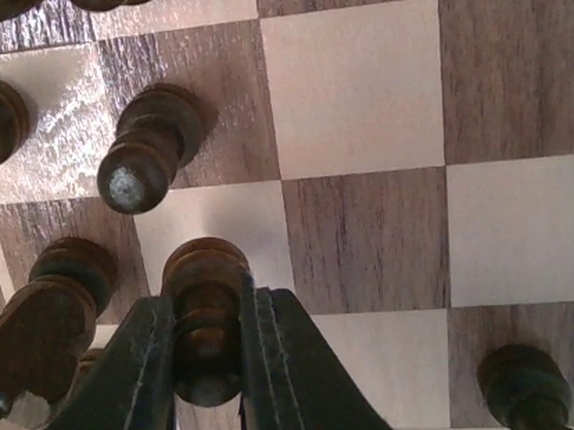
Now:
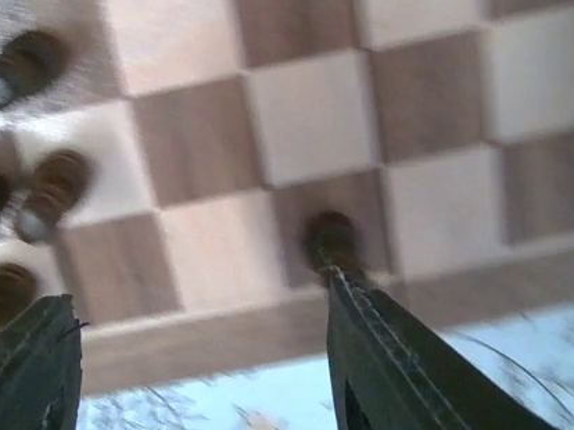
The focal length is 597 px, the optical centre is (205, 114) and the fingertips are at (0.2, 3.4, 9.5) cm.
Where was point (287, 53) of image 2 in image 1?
[507, 145]
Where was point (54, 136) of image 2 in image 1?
[182, 215]
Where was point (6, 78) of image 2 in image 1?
[138, 173]
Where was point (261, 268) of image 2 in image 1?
[421, 400]
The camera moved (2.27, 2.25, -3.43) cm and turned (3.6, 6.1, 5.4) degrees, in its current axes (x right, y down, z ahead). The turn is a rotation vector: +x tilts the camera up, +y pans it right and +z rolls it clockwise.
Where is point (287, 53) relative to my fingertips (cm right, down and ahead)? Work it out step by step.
In image 1: (507, 145)
Lens distortion: small
Corrected for the turn = (507, 145) rotated by (-3.6, -6.1, -5.4) degrees = (435, 156)
Shift in x = 435 − 287 = 148 px
Pixels from centre = 435 − 205 = 230 px
Depth = (focal length × move right − pixels from centre × move ahead) ÷ shift = (597 × 2.27 − 230 × (-3.43)) ÷ 148 = (1355.19 − (-788.9)) ÷ 148 = 2144.09 ÷ 148 = 14.5 cm
Right of the camera = (x − centre x) × depth ÷ focal length = (287 − 205) × 14.5 ÷ 597 = 2.0 cm
Down from the camera = (y − centre y) × depth ÷ focal length = (53 − 114) × 14.5 ÷ 597 = -1.5 cm
Offset = (right, down, depth) − fingertips = (2.0, -1.5, 14.5) − (0.2, 3.4, 9.5) = (1.8, -4.9, 5.0) cm
Between the fingers? no
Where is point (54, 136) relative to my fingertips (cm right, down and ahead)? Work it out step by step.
In image 1: (182, 215)
Lens distortion: small
Corrected for the turn = (182, 215) rotated by (-3.6, -6.1, -5.4) degrees = (129, 260)
Shift in y = 260 − 136 = 124 px
Pixels from centre = 260 − 114 = 146 px
Depth = (focal length × move down − pixels from centre × move ahead) ÷ shift = (597 × 2.25 − 146 × (-3.43)) ÷ 124 = (1343.25 − (-500.78)) ÷ 124 = 1844.03 ÷ 124 = 14.9 cm
Right of the camera = (x − centre x) × depth ÷ focal length = (54 − 205) × 14.9 ÷ 597 = -3.8 cm
Down from the camera = (y − centre y) × depth ÷ focal length = (136 − 114) × 14.9 ÷ 597 = 0.5 cm
Offset = (right, down, depth) − fingertips = (-3.8, 0.5, 14.9) − (0.2, 3.4, 9.5) = (-4.0, -2.9, 5.4) cm
Between the fingers? no
